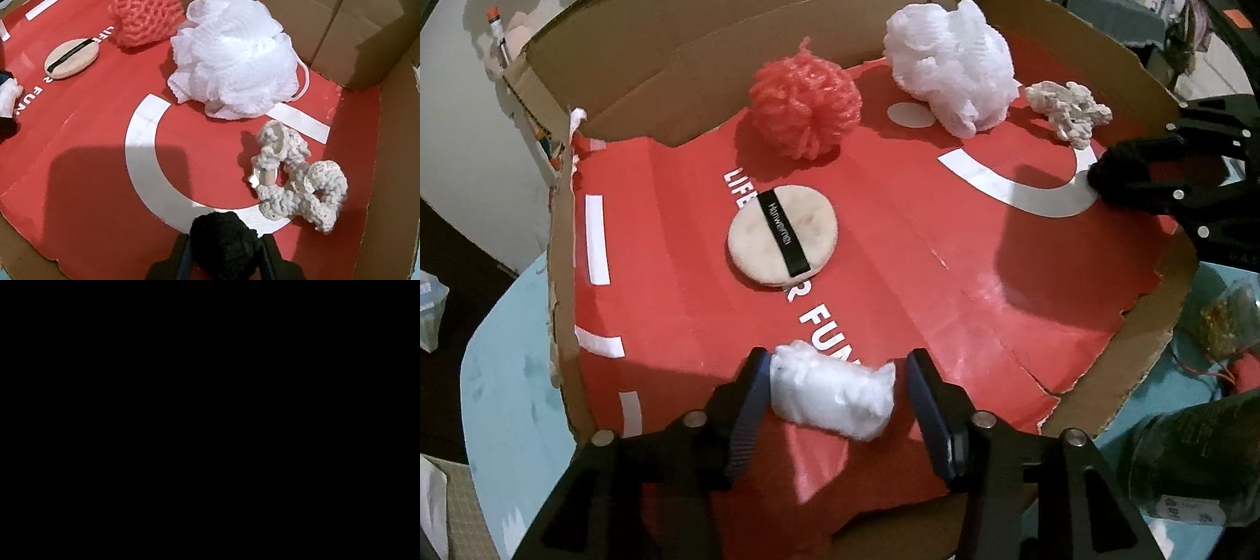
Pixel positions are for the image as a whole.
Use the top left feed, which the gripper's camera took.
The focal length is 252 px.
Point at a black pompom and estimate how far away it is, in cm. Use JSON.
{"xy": [224, 252], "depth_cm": 10.2}
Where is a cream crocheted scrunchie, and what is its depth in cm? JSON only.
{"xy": [296, 180], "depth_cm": 14.5}
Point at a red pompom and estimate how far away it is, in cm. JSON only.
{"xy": [144, 14], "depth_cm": 15.6}
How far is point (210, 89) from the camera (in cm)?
14.6
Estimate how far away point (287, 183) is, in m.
0.151
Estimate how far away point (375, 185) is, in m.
0.135
